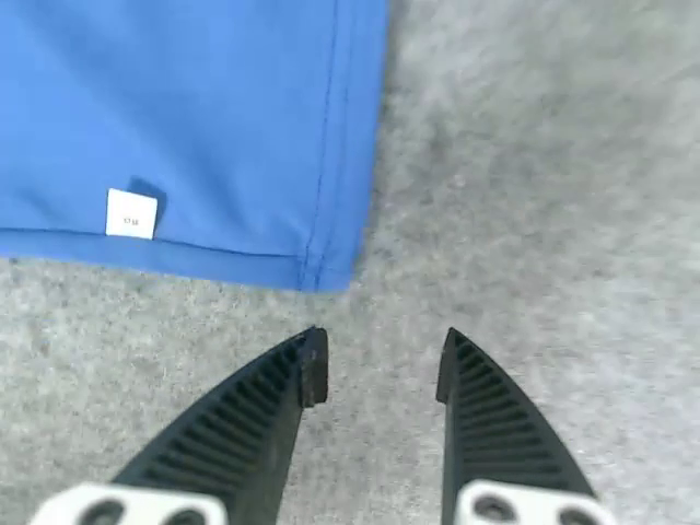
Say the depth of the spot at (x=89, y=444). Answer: That's 19.5 cm.
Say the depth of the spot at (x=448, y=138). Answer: That's 17.3 cm.
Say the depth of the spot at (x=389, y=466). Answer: That's 21.2 cm.
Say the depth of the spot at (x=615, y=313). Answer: That's 20.1 cm.
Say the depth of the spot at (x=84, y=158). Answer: That's 16.5 cm.
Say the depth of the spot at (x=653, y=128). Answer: That's 17.9 cm.
